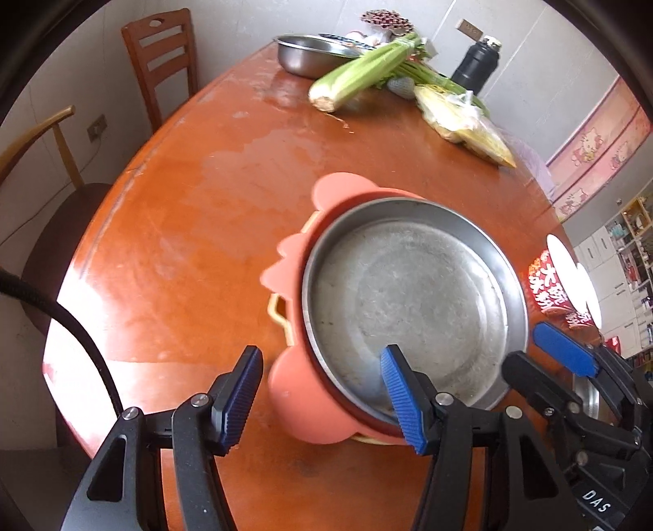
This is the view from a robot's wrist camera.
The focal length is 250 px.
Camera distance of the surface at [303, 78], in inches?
12.6 in

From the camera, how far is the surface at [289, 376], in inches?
4.0 in

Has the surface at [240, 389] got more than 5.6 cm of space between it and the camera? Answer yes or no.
Yes

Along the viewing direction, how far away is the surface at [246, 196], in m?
0.176 m

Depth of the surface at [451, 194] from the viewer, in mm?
258 mm

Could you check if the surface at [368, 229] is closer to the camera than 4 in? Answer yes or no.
No

